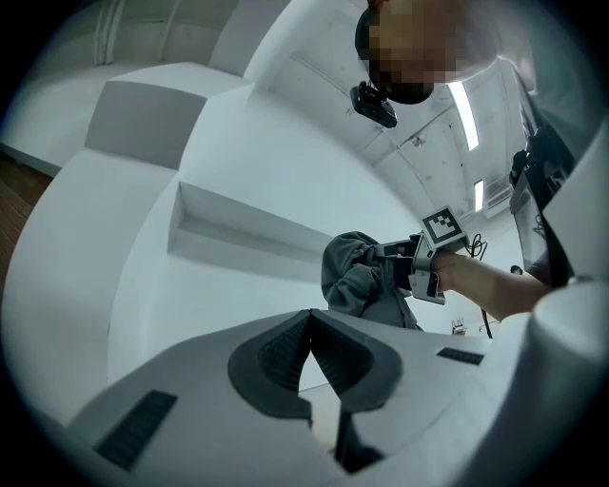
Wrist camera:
[request] Camera distance of pixel (296, 339)?
1) 5 cm 2) 15 cm 3) 8 cm 4) 26 cm
[reply] 3)
[request] Between pixel (305, 201) and pixel (210, 210), which is further from where the shot was taken?
1) pixel (210, 210) 2) pixel (305, 201)
[reply] 2)
[request] Pixel (290, 321) closer than 3.8 cm to the lens?
1) No 2) Yes
[reply] 1)
